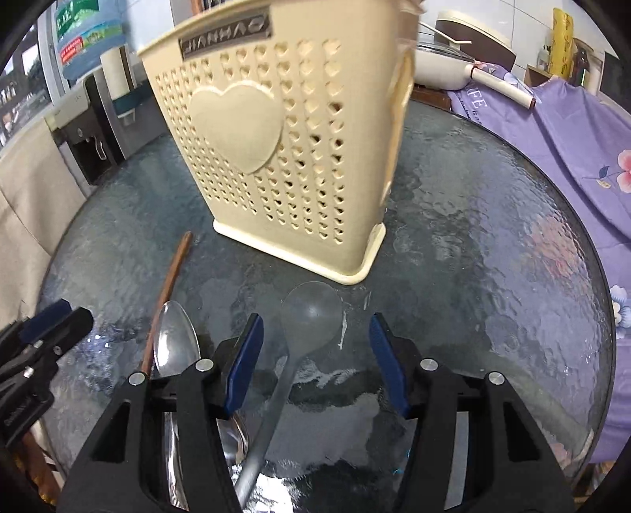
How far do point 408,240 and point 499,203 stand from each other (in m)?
0.14

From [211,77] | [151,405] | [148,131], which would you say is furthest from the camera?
[148,131]

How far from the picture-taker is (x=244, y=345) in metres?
0.09

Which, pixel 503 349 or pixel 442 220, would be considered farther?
pixel 442 220

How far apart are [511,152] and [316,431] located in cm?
45.9

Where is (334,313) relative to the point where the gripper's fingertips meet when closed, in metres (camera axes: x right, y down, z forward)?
(0.011, 0.000, 0.017)

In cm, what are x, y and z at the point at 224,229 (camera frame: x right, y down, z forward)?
(-7.4, -2.1, 18.8)

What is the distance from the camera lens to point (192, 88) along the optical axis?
0.08 metres

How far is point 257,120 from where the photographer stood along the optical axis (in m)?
0.09

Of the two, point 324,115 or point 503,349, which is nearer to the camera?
point 324,115

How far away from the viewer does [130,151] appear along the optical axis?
1.941 feet

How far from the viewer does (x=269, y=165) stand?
4.26 inches

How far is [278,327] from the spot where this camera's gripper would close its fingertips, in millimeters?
28

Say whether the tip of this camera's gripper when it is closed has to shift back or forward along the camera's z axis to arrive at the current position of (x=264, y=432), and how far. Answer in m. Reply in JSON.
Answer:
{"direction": "back", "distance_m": 0.026}

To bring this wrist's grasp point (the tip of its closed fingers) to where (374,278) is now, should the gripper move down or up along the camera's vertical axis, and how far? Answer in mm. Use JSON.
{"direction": "up", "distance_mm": 20}

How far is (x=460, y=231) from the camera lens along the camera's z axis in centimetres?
18.1

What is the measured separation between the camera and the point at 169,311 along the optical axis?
0.12 metres

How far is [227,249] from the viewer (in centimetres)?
18.3

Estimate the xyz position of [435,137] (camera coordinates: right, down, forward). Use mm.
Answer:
(176, -171, 293)

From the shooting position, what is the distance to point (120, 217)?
0.23 m

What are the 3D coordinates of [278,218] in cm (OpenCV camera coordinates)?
(-2.1, -2.1, 14.0)

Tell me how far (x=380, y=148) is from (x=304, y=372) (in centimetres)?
11.8

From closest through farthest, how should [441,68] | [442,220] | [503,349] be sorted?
[503,349]
[442,220]
[441,68]

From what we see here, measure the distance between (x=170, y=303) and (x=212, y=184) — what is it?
0.273ft

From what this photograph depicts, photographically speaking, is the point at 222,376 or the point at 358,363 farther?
the point at 358,363

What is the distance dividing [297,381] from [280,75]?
14.3 cm

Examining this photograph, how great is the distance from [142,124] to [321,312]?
90.6cm
